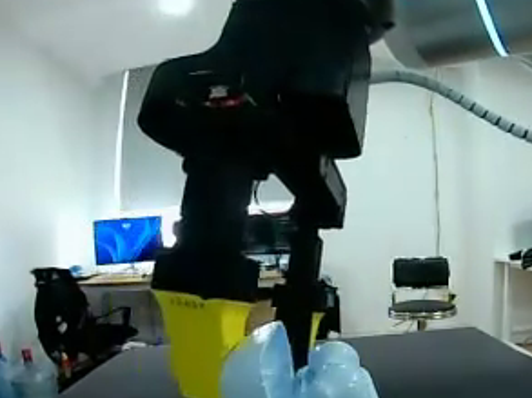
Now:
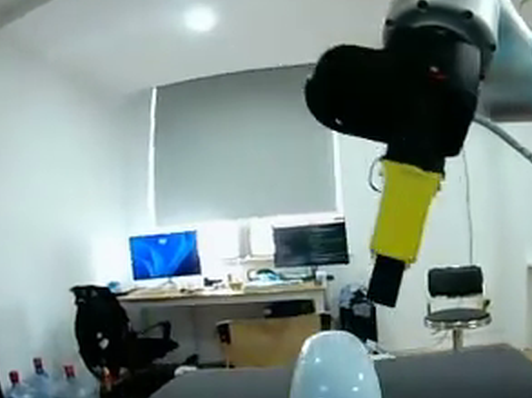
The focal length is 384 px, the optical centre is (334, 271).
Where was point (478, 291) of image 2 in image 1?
[444, 283]
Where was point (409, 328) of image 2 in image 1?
[372, 318]
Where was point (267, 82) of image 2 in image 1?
hidden
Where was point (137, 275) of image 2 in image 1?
[99, 260]
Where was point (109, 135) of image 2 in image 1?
[78, 116]
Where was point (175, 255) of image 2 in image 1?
[138, 240]
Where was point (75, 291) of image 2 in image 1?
[35, 273]
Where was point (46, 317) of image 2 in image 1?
[6, 299]
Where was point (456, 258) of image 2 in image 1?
[422, 250]
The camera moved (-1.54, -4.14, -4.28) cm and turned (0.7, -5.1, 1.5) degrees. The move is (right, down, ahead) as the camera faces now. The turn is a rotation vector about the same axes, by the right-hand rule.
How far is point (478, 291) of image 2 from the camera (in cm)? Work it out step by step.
Match in image 1: (444, 283)
Lens distortion: too large to triangulate
Depth by eye ≈ 205.2 cm
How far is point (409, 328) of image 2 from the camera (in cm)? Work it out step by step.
Match in image 1: (372, 318)
Lens distortion: small
With the camera's turn undone = (372, 318) rotated by (-0.7, 5.1, -1.5) degrees = (408, 322)
Disparity in y = 322 - 328 = -6 px, too small to triangulate
Depth by eye ≈ 291.8 cm
